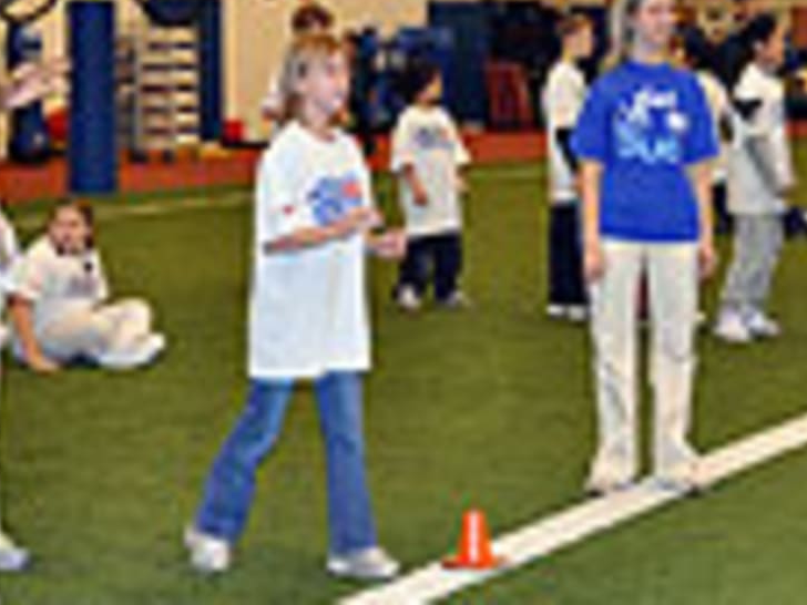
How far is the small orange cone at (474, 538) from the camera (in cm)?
748.4
